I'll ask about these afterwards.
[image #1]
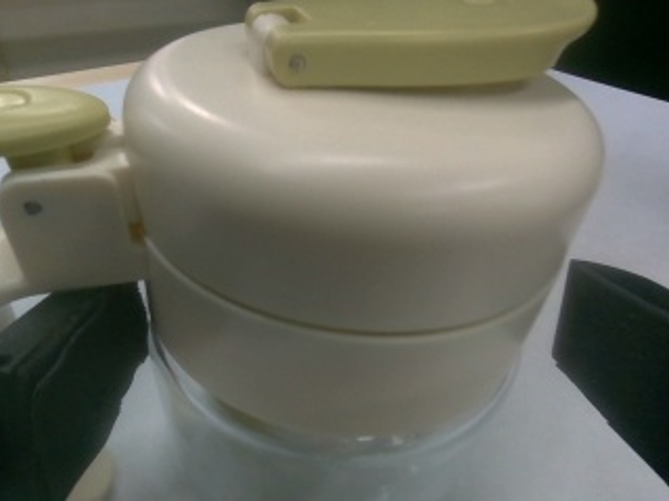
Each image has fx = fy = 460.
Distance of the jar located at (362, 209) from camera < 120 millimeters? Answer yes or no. Yes
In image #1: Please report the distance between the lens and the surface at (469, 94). 71 millimeters
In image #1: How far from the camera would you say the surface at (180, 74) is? 61 millimeters
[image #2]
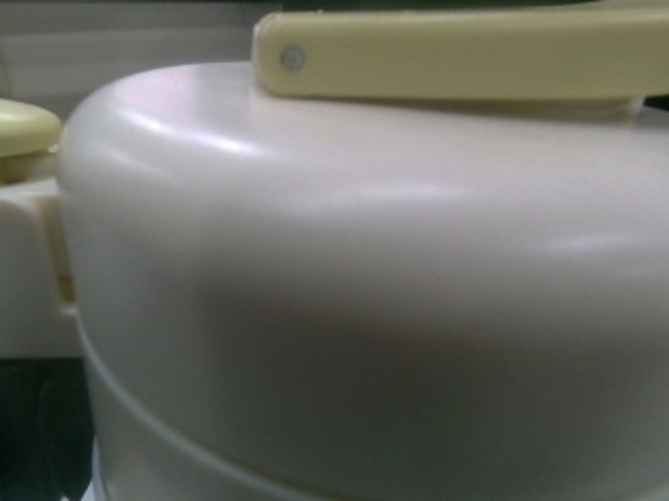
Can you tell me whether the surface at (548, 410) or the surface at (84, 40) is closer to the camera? The surface at (548, 410)
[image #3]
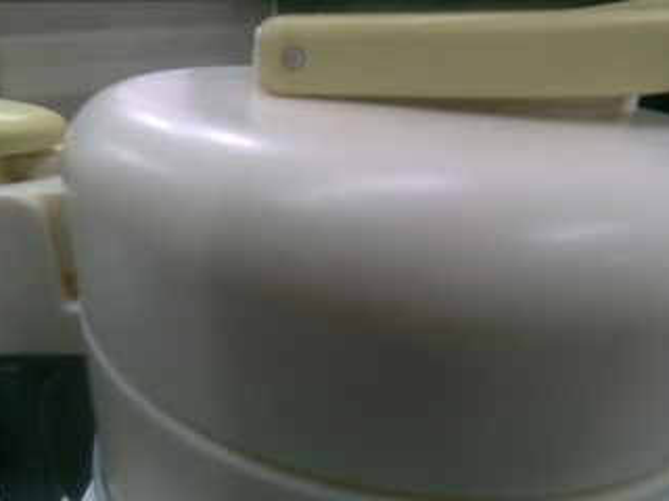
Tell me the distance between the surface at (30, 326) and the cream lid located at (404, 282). 55 millimeters
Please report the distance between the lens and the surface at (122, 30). 1207 millimeters
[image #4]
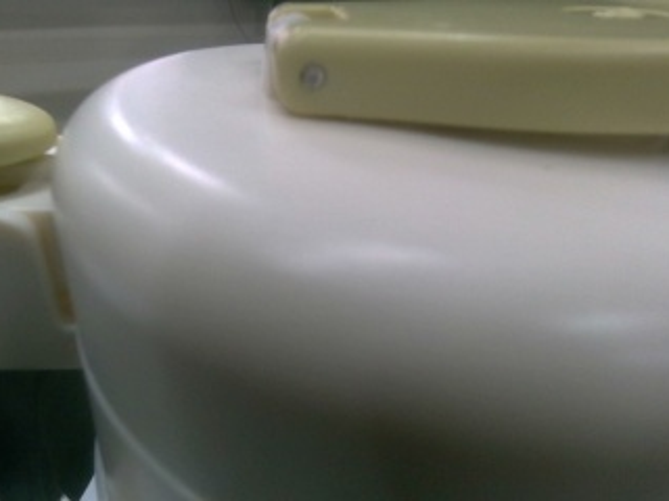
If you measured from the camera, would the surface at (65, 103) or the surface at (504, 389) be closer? The surface at (504, 389)
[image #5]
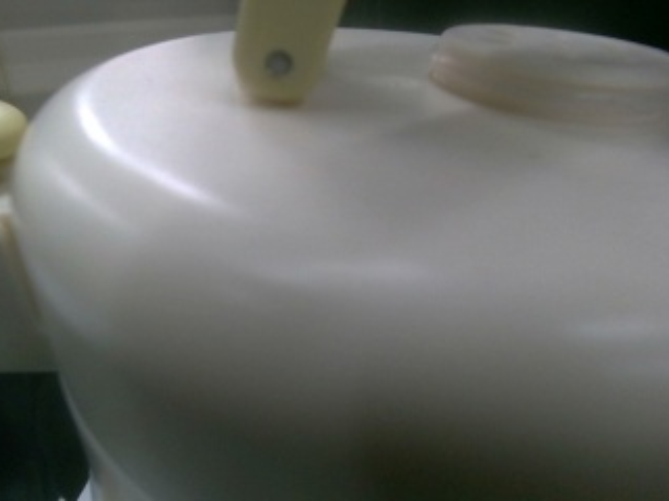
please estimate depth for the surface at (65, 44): 1123 millimeters
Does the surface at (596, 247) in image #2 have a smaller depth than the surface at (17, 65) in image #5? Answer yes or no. Yes
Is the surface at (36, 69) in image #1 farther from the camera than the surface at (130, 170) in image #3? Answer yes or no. Yes
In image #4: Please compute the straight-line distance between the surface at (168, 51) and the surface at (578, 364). 1485 millimeters
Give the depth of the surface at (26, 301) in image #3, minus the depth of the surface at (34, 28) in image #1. -1120 millimeters
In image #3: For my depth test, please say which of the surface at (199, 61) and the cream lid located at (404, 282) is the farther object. The surface at (199, 61)
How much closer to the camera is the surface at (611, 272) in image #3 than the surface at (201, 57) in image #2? 1347 millimeters
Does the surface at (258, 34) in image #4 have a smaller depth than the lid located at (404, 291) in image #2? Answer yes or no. No
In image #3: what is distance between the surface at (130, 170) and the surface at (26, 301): 29 millimeters
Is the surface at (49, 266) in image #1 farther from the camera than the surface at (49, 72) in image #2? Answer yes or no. No
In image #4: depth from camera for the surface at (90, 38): 1161 millimeters
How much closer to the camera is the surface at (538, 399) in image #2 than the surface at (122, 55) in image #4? 1183 millimeters
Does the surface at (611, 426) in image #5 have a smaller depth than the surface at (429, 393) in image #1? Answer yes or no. Yes
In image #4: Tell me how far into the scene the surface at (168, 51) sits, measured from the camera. 1303 millimeters
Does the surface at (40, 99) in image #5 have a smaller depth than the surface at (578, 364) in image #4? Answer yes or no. No
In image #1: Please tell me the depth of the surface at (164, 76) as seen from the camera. 60 millimeters
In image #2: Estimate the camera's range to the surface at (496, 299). 46 millimeters
